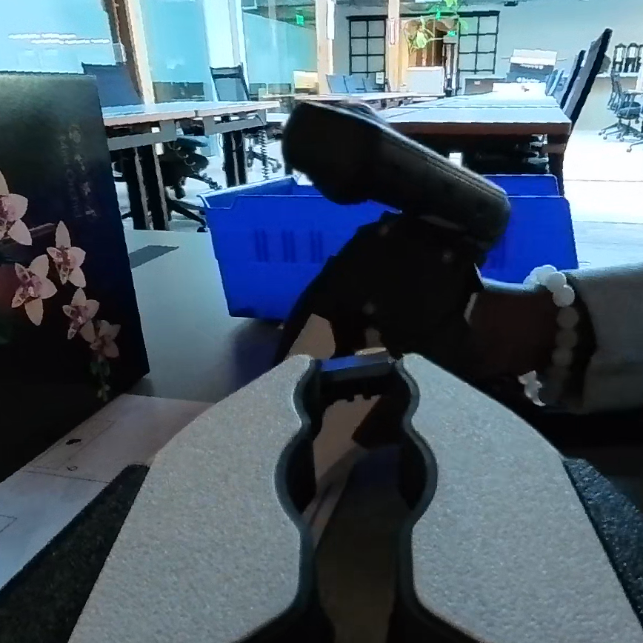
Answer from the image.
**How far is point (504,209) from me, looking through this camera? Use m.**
0.28 metres

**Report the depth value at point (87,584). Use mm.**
74 millimetres

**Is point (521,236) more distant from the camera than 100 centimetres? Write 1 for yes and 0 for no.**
0

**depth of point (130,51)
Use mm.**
4369 millimetres

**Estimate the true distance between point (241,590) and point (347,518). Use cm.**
21 centimetres

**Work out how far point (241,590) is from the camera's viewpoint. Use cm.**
7 centimetres

